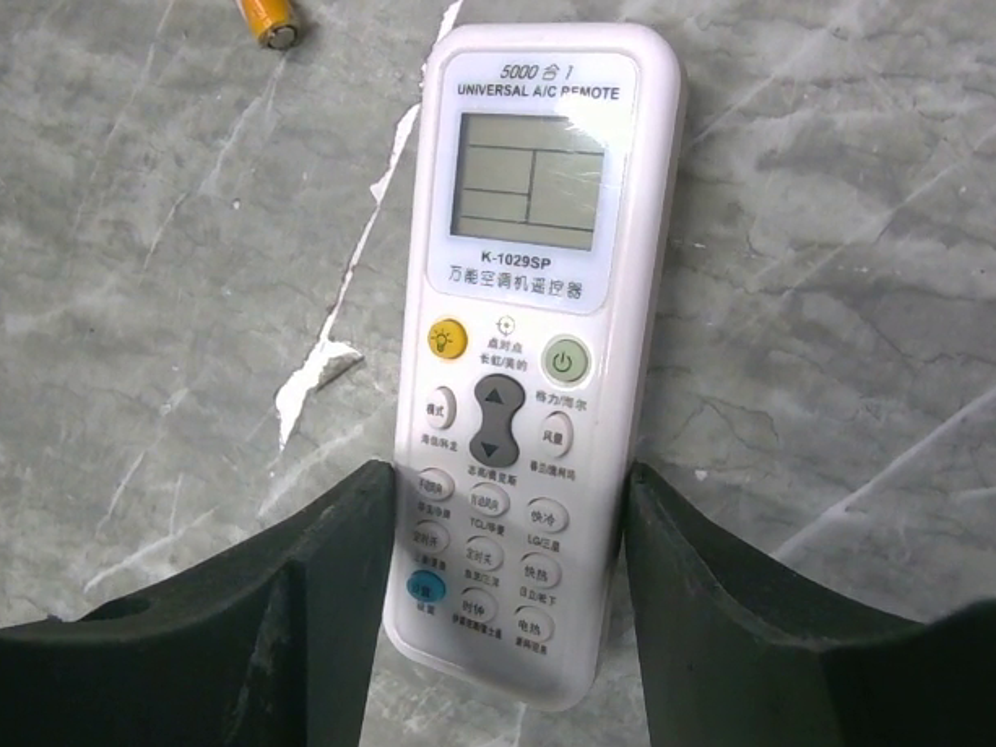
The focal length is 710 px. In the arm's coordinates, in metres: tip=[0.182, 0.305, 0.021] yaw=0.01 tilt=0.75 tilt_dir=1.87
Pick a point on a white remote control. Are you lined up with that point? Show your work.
White remote control: pixel (553, 104)
Spot straight below the gripper: (507, 474)
Gap right in the picture: about 0.013 m
Gap up in the picture: about 0.071 m
Picture right, in the arm's axes = (cos(yaw), sin(yaw)) = (cos(0.01), sin(0.01)) = (1.000, 0.010)
Picture up, in the arm's axes = (-sin(yaw), cos(yaw)) = (-0.010, 1.000)
Move = gap right * picture right + gap up * picture up = 0.013 * (1.000, 0.010) + 0.071 * (-0.010, 1.000) = (0.012, 0.071) m
Target = tip + move = (0.182, 0.305) + (0.012, 0.071) = (0.194, 0.376) m
Distance to move = sqrt(0.012^2 + 0.071^2) = 0.072 m
Lined up (within 0.02 m)? 0.072 >= 0.02, so no
